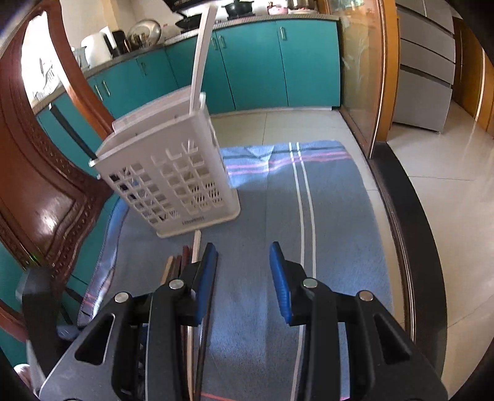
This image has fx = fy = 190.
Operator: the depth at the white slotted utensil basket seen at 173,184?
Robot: ~0.205 m
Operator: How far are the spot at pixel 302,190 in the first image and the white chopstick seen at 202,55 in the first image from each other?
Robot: ~0.206 m
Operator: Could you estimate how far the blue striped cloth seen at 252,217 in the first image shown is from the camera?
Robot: ~0.253 m
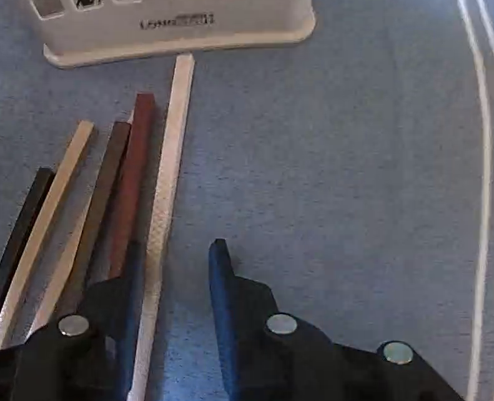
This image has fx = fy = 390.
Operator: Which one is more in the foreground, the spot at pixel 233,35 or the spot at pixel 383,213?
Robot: The spot at pixel 383,213
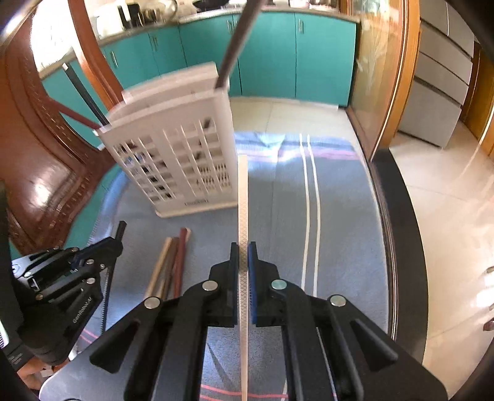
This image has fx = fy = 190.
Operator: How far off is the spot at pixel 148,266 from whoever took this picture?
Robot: ~0.217 m
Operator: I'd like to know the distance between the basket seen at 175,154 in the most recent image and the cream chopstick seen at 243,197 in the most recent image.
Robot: ~0.101 m
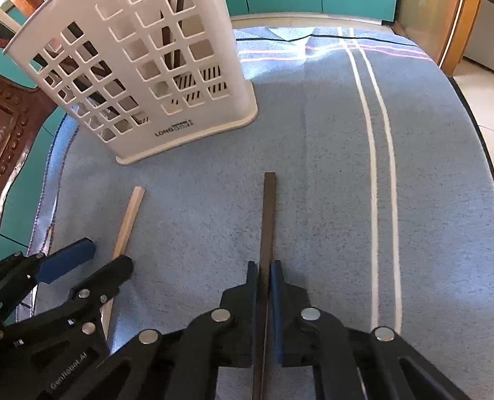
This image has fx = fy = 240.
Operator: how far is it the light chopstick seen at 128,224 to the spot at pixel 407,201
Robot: ~0.188 m
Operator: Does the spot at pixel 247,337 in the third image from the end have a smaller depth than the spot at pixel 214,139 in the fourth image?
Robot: Yes
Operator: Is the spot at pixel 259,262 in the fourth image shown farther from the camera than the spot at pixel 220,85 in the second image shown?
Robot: No
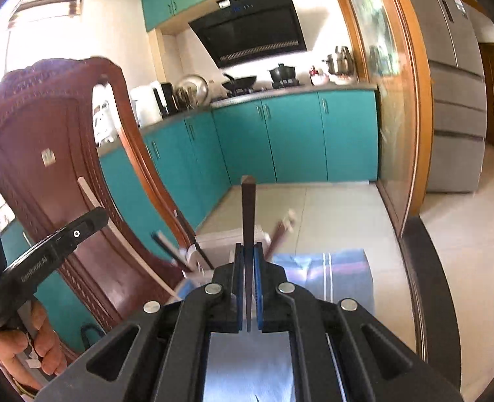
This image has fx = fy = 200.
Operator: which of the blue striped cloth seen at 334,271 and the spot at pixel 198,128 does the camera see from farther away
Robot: The spot at pixel 198,128
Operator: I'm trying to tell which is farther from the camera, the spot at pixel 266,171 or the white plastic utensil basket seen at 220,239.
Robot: The spot at pixel 266,171
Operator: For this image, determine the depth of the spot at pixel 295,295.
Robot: ~0.074 m
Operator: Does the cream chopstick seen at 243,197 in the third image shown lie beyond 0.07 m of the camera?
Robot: Yes
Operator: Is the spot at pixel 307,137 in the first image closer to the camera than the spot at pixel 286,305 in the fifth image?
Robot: No
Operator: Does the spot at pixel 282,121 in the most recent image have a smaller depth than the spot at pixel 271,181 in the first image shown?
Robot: No
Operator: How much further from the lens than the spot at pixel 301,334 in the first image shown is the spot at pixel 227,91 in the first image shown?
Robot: ~1.146 m
